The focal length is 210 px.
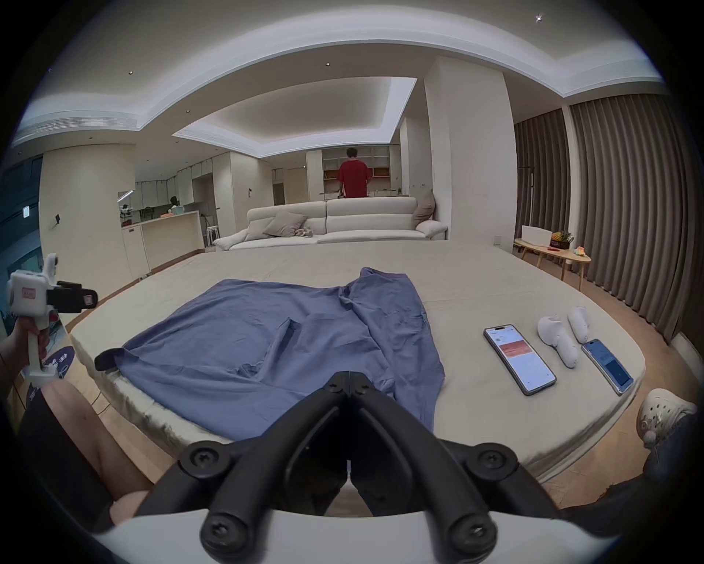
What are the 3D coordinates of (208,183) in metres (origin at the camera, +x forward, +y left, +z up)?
(4.483, 3.999, 2.751)

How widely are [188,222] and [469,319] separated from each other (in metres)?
4.962

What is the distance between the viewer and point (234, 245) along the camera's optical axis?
7.232ft

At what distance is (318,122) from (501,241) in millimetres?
4328

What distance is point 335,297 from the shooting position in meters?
0.493

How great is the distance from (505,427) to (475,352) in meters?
0.150

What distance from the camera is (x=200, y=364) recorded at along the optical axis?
0.275m

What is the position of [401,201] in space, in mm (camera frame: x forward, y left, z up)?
(2421, -609, 998)

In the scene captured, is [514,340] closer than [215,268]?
Yes

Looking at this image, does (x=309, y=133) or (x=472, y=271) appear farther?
(x=309, y=133)

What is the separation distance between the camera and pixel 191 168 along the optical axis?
12.738 ft

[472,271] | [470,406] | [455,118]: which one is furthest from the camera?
[455,118]

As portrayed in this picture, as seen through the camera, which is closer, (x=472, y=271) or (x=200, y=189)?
(x=472, y=271)

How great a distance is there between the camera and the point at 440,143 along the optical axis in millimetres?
1715

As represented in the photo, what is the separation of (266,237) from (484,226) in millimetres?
2440

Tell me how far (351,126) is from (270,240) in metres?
3.880

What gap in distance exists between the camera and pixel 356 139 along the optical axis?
469.7 cm

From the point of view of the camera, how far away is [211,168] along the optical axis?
12.807 feet

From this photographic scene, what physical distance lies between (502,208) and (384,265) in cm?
183.1

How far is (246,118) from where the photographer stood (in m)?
2.782

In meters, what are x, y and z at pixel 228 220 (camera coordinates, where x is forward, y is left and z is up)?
(4.409, 3.044, 1.509)

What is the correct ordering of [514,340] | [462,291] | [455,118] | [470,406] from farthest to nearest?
[455,118] > [462,291] > [514,340] > [470,406]

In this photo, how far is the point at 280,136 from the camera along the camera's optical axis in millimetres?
4270
